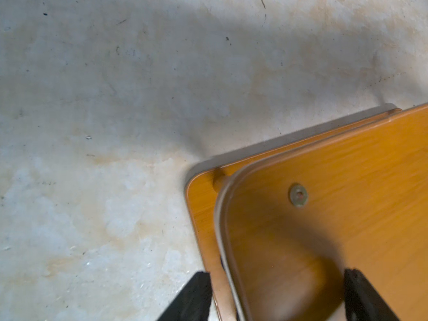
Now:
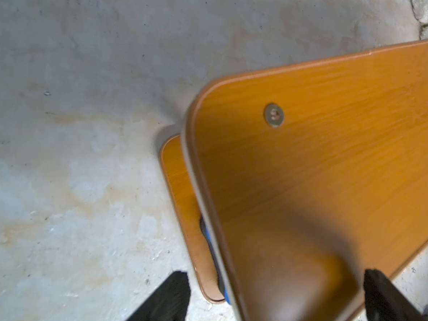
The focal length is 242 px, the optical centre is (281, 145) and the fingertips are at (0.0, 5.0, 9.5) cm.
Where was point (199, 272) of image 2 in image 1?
[219, 306]
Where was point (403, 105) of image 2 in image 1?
[422, 167]
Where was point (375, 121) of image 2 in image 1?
[396, 186]
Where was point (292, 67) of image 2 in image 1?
[315, 146]
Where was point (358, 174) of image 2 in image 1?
[379, 243]
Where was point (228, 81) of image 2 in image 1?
[258, 168]
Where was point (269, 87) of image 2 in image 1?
[294, 168]
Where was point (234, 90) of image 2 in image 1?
[263, 176]
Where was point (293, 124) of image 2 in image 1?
[315, 201]
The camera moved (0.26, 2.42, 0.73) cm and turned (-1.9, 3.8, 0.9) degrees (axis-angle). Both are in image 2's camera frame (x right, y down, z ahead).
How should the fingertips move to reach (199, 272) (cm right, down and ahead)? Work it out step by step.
Match in image 1: (219, 306)
Lens distortion: small, but non-square pixels can throw off triangulation
Depth by eye: about 19.8 cm
Right of the camera: about -6.6 cm
Down from the camera: about 9.8 cm
From the fingertips = (right, down, depth) - fingertips = (-6.6, 9.8, 19.8) - (0.0, 5.0, 9.5) = (-6.6, 4.8, 10.3) cm
Between the fingers? no
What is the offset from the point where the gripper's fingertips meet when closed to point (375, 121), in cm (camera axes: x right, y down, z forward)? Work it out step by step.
Match in image 1: (396, 186)
Lens distortion: small
Corrected for the turn = (396, 186) rotated by (1.9, -3.8, -0.9) degrees = (377, 175)
Parallax in y = 175 - 121 = 54 px
Pixels from centre = 175 - 145 = 30 px
Depth = (focal length * move down - pixels from centre * move ahead) / parallax = (242 * 2.42 - 30 * 0.73) / 54 = (585.64 - 21.9) / 54 = 563.74 / 54 = 10.4 cm
Right of the camera = (x - centre x) * depth / focal length = (375 - 281) * 10.4 / 242 = 4.0 cm
Down from the camera = (y - centre y) * depth / focal length = (121 - 145) * 10.4 / 242 = -1.0 cm
From the fingertips = (right, down, depth) - fingertips = (4.0, -1.0, 10.4) - (0.0, 5.0, 9.5) = (4.0, -6.0, 0.9) cm
Between the fingers? no
